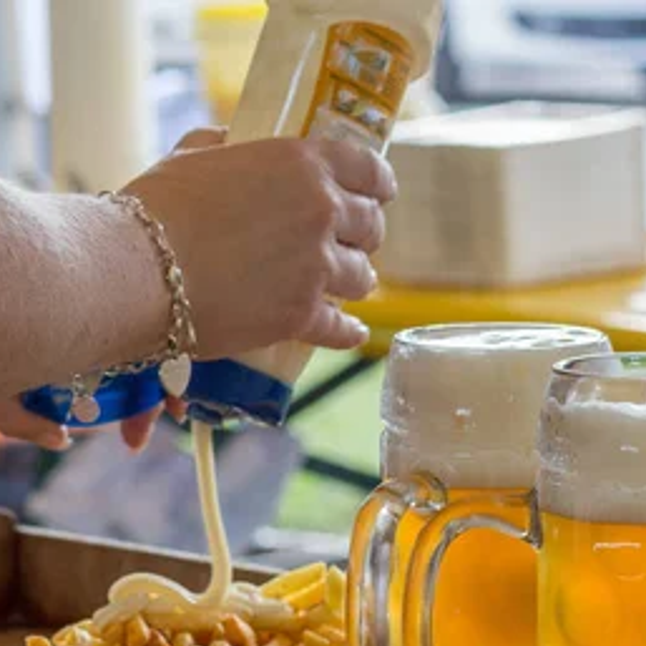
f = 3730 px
the silver bracelet range from camera: 1.44 meters
the glass beer mug at x=642, y=561 range from camera: 1.29 meters
point x=458, y=612 range from camera: 1.37 meters
point x=388, y=64 range from camera: 1.47 meters
point x=219, y=614 range from camera: 1.48 meters
